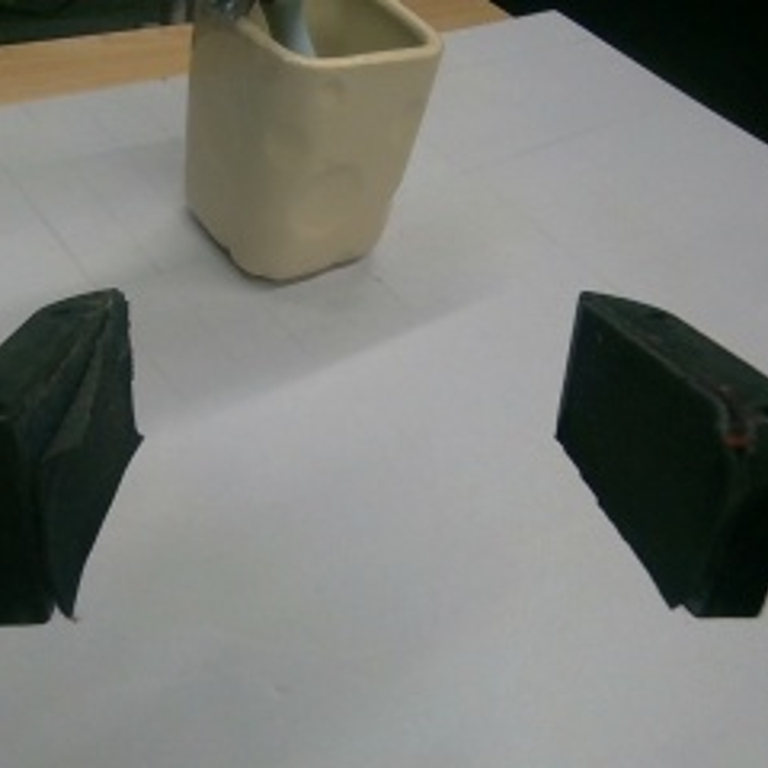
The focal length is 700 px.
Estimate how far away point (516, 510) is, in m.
0.27
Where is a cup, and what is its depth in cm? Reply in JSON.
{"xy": [308, 136], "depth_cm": 25.9}
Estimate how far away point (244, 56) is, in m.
0.25
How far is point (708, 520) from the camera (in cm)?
7.8
